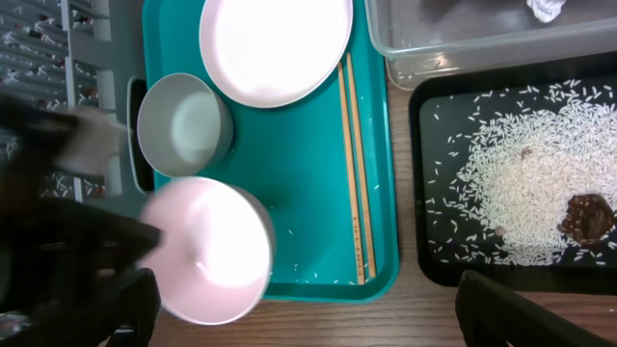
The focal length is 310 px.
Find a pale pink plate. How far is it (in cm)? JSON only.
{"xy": [208, 261], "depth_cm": 28.7}
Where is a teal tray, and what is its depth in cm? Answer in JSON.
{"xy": [283, 163], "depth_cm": 36.3}
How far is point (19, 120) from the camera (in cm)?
17.9
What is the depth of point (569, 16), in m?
0.268
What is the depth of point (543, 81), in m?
0.277
